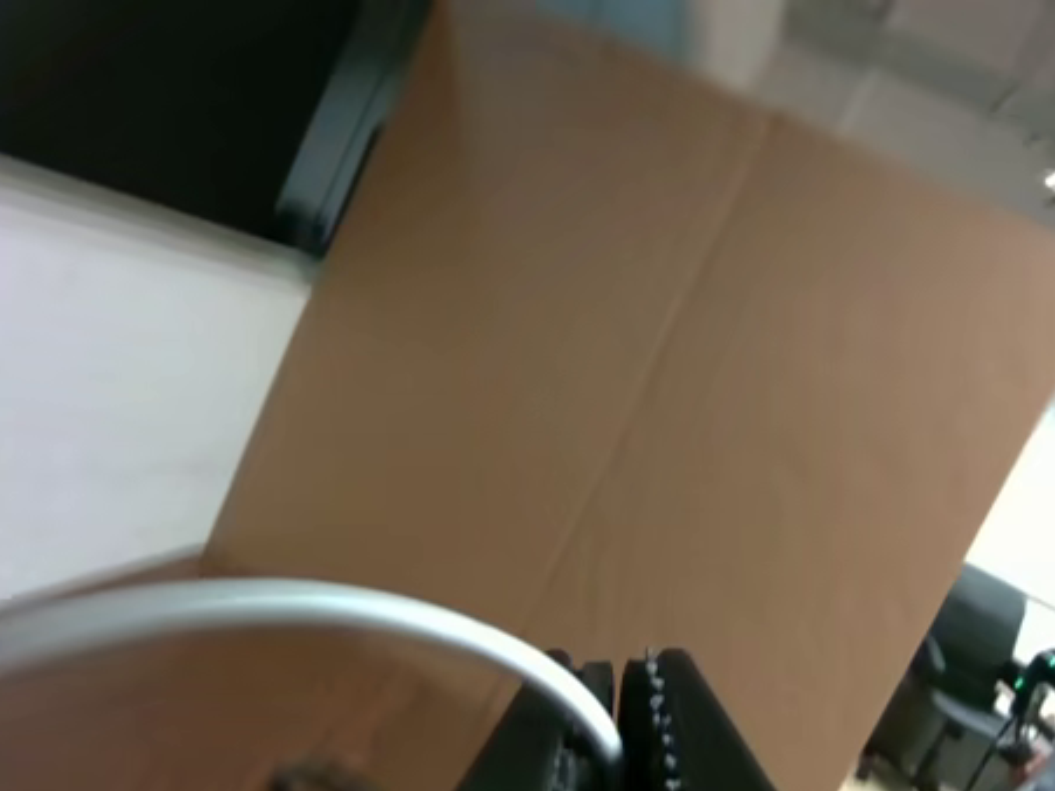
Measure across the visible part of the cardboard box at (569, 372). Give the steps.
True size ≈ 81.0 cm
Endpoints: (326, 267), (967, 546)
Size in the image = √((967 − 326)² + (546 − 267)²) = 699 px
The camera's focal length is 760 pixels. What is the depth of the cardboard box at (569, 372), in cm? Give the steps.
Distance from the camera = focal length × true size ÷ size in the image = 760 × 81.0 ÷ 699 = 88.1 cm
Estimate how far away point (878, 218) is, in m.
0.828
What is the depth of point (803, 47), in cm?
319.2
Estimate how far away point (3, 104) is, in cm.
56.9
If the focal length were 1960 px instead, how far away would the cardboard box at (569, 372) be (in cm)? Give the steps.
Distance from the camera = focal length × true size ÷ size in the image = 1960 × 81.0 ÷ 699 = 227.1 cm
